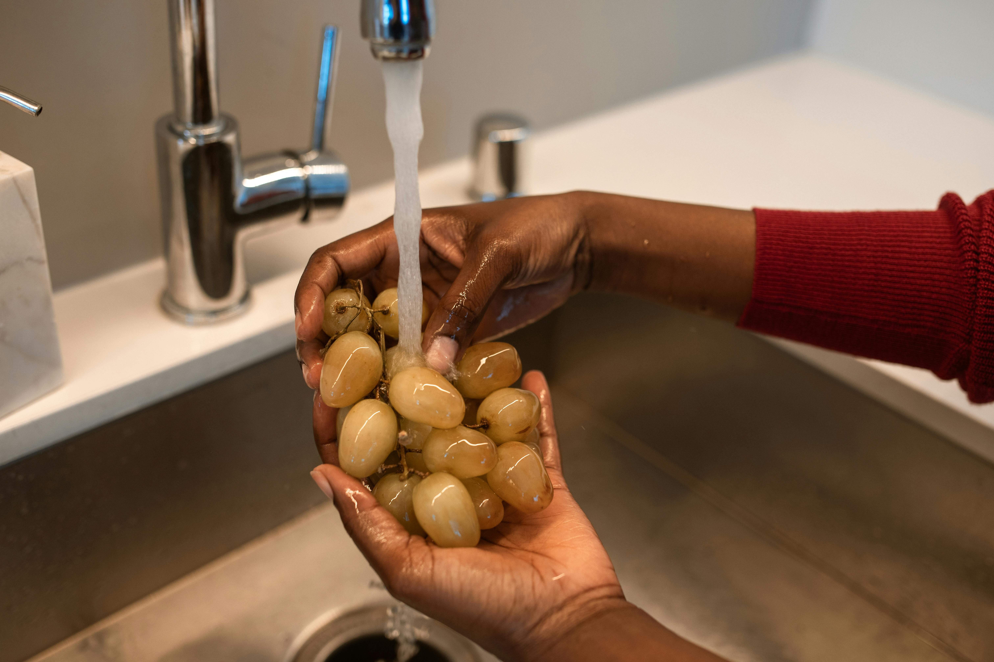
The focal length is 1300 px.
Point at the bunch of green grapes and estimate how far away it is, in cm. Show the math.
Pixel: (429, 425)
Edges: (324, 306), (527, 512)
Size in pixels = √((527 - 324)² + (512 - 306)²) = 289 px
Physical size ≈ 10.5 cm
Distance = focal length · physical size / size in pixels = 1300 · 10.5 / 289 = 47.2 cm
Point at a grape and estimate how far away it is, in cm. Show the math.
Pixel: (446, 511)
Edges: (425, 478), (468, 546)
Size in pixels = √((468 - 425)² + (546 - 478)²) = 80 px
Physical size ≈ 2.8 cm
Distance = focal length · physical size / size in pixels = 1300 · 2.8 / 80 = 45.5 cm
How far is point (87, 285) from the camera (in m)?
0.63
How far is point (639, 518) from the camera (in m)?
0.65
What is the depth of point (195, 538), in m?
0.62
